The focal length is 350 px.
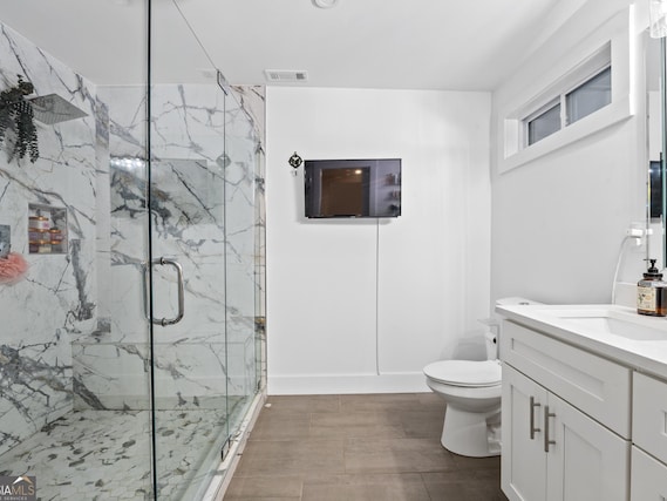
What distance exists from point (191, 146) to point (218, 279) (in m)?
0.72

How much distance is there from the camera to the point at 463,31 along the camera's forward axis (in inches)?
81.0

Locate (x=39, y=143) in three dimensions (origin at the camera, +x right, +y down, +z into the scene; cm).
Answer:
(-104, -38, 123)

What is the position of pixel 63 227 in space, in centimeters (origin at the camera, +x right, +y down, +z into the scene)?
(-104, -9, 135)

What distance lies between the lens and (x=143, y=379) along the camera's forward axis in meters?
1.34

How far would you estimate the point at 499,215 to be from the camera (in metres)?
2.72

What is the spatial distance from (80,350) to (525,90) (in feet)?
9.61

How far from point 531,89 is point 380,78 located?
1.04 m

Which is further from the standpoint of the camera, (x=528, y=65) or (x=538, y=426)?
(x=528, y=65)

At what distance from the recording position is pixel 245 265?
95.8 inches

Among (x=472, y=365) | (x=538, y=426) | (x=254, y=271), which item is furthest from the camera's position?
(x=254, y=271)

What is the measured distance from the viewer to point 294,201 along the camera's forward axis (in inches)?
110

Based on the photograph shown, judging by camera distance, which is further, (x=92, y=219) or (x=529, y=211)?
(x=529, y=211)

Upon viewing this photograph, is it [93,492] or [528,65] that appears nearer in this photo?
[93,492]

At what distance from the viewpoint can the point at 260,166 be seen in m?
2.73

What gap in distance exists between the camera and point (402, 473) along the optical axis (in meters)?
1.79

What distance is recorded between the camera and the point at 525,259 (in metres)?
2.35

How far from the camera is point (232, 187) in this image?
222 centimetres

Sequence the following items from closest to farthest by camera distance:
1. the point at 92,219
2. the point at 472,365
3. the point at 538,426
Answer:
the point at 538,426 < the point at 92,219 < the point at 472,365

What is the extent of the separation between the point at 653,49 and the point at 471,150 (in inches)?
55.9

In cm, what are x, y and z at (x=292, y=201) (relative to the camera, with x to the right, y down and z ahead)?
(-33, -40, 279)

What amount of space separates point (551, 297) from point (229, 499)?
2037mm

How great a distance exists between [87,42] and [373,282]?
221 centimetres
